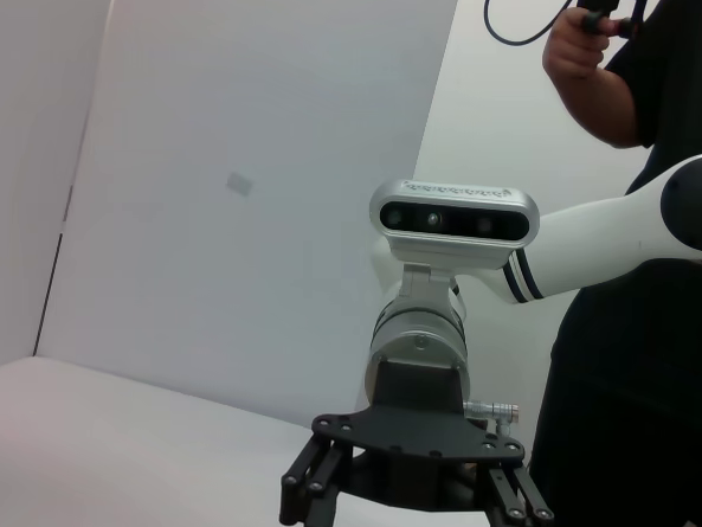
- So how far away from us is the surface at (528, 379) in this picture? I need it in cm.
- 214.6 cm
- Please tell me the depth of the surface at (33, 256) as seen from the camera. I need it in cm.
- 83.8 cm
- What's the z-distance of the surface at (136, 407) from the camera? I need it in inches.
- 31.0 in
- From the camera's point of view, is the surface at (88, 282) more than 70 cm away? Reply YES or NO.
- YES
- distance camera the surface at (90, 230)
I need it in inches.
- 35.0 in
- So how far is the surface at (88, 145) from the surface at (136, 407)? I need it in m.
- 0.332 m
